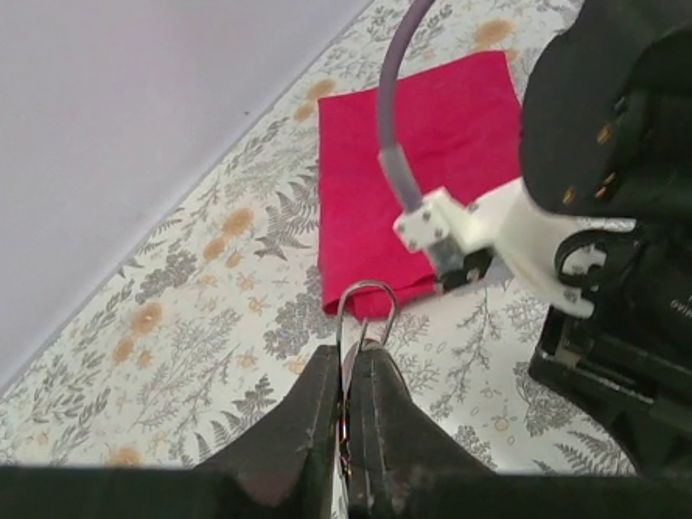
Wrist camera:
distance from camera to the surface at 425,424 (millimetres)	93
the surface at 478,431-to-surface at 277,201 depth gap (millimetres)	255
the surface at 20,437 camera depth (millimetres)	637
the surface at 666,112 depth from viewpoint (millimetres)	155
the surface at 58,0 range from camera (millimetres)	630
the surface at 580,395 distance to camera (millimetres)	251
